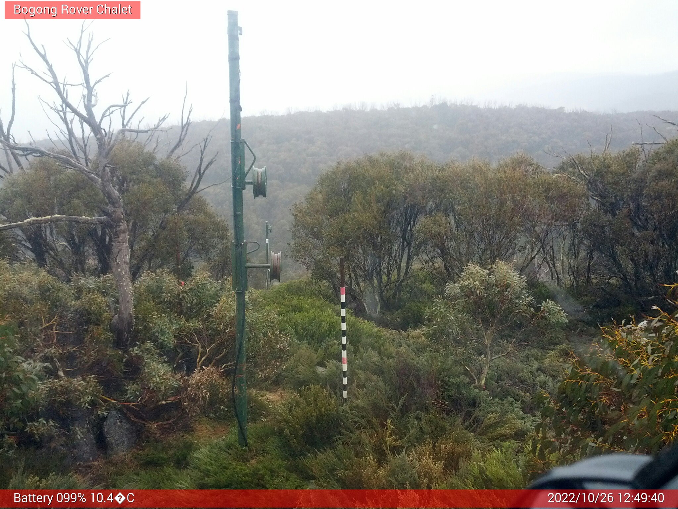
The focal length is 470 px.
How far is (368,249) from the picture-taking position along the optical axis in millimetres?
12094

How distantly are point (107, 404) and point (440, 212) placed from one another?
8.52 meters

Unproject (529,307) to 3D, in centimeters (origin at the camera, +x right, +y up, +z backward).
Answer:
(274, -75, -680)

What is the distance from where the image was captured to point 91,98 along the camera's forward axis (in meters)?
5.97

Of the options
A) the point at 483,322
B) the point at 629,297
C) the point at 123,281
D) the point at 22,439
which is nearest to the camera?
the point at 22,439

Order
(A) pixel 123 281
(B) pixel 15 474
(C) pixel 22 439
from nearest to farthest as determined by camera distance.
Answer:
(B) pixel 15 474 → (C) pixel 22 439 → (A) pixel 123 281

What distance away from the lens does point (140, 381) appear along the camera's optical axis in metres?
5.41

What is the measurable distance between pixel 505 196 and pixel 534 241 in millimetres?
1660

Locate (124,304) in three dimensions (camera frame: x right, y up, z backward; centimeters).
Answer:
(-265, -62, -584)

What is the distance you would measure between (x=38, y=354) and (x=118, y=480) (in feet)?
5.15

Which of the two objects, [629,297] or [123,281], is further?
[629,297]

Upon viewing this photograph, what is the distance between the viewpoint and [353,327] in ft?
28.9

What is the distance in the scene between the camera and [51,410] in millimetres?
4859

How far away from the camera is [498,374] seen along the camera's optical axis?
696 cm

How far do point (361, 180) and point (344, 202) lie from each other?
736mm

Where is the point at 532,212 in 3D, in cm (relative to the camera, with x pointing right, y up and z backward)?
(444, 97, -1082)

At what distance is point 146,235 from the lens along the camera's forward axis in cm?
998

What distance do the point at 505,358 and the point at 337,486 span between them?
4362 millimetres

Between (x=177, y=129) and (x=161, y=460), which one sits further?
(x=177, y=129)

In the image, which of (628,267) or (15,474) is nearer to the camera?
(15,474)

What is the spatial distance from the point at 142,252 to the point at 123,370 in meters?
4.77

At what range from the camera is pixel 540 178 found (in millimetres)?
10984

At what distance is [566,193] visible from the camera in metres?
11.1
